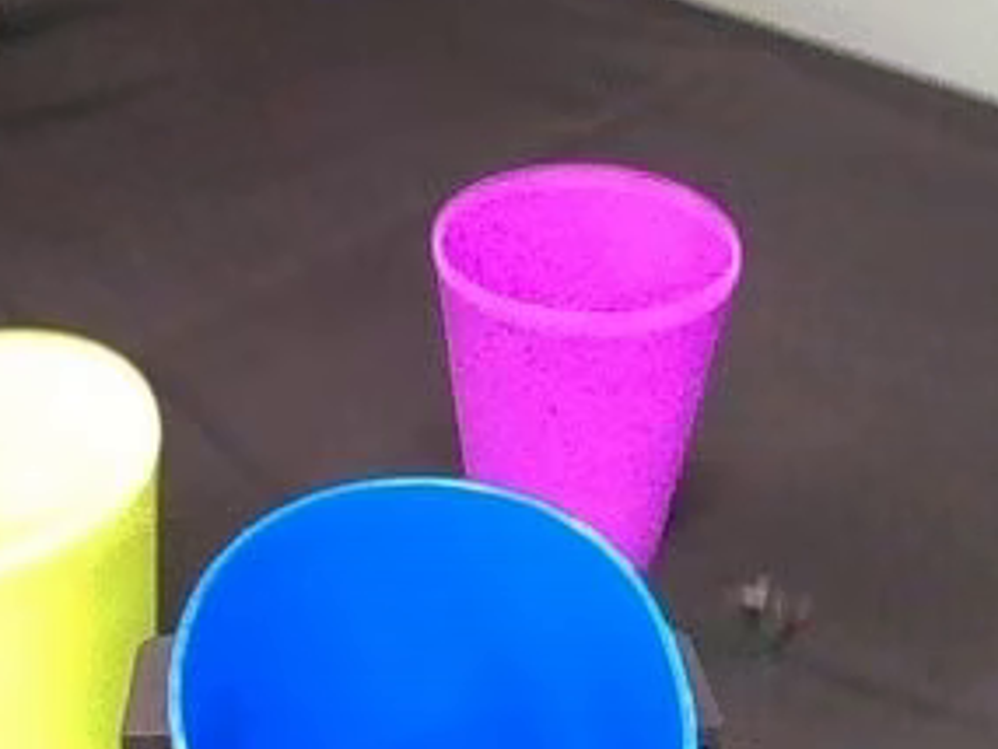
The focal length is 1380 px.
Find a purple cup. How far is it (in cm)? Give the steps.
Location: (590, 337)
Endpoints: (438, 308), (706, 388)
Apparent span = √((706 - 438)² + (388 - 308)²) = 280 px
True span ≈ 5.7 cm
Depth = focal length × true span / apparent span = 1380 × 5.7 / 280 = 28.1 cm
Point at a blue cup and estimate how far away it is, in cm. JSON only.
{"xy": [418, 733], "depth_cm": 18.7}
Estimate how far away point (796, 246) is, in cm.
43.5
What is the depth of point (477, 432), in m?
0.29
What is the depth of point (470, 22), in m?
0.60
